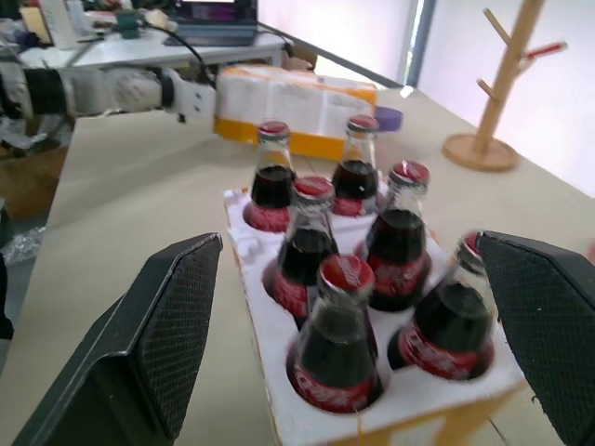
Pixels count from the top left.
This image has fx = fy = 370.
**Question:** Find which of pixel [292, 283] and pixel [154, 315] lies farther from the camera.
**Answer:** pixel [292, 283]

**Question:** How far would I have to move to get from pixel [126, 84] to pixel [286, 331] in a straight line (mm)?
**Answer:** 420

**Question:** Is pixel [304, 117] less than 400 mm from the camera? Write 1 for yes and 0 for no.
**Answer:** 0

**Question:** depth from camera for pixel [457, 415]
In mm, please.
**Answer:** 226

